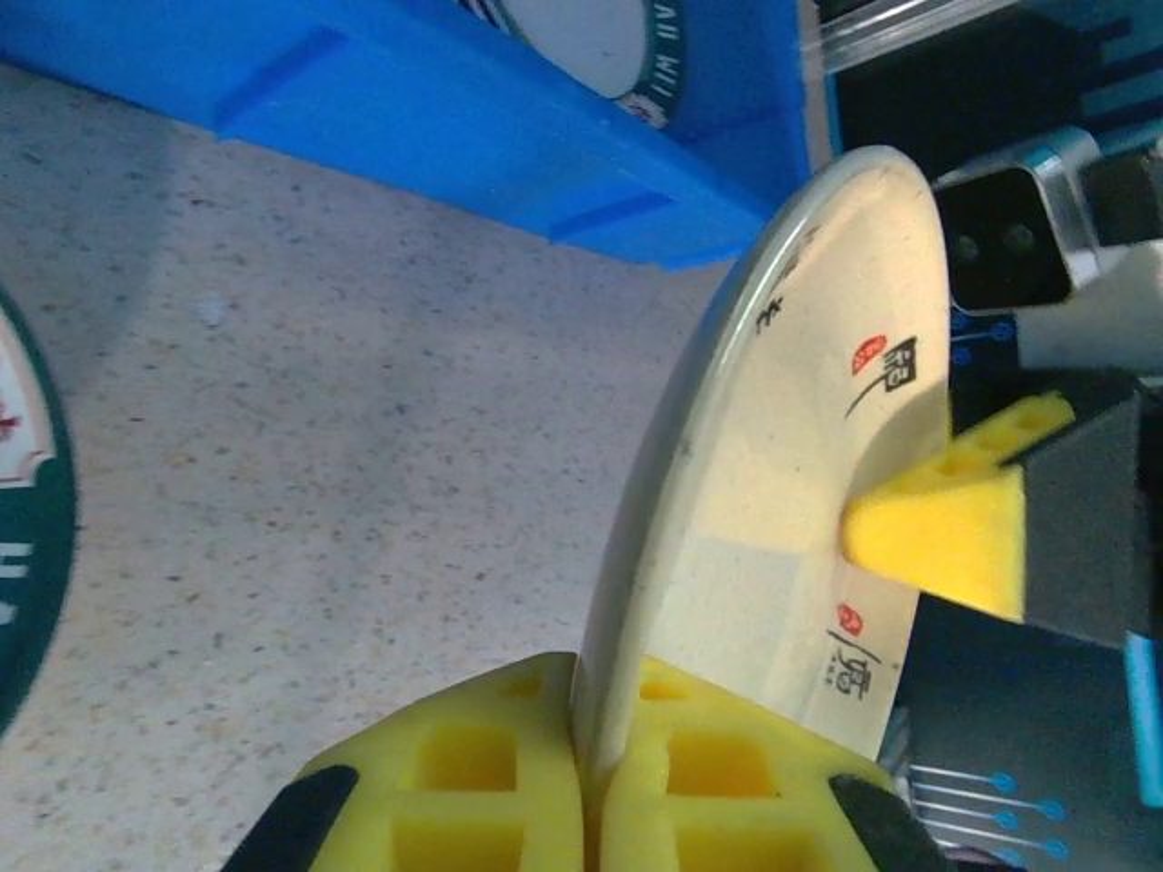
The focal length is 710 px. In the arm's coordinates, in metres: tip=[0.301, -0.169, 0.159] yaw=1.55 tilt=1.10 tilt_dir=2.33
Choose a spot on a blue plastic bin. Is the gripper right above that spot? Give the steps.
Blue plastic bin: at (409, 95)
Going straight down, the gripper lands at: (124, 637)
Error right in the image ≈ 0.025 m
Error up in the image ≈ 0.143 m
Image right, in the arm's axes = (cos(yaw), sin(yaw)) = (cos(1.55), sin(1.55)) = (0.021, 1.000)
Image up, in the arm's axes = (-sin(yaw), cos(yaw)) = (-1.000, 0.021)
Move = error right × image right + error up × image up = 0.025 × (0.021, 1.000) + 0.143 × (-1.000, 0.021) = (-0.142, 0.028) m
New position = tip + move = (0.301, -0.169) + (-0.142, 0.028) = (0.159, -0.141) m
Length of the move = √((-0.142)² + 0.028²) = 0.145 m
Lined up (within 0.02 m)? 0.145 ≥ 0.02, so no
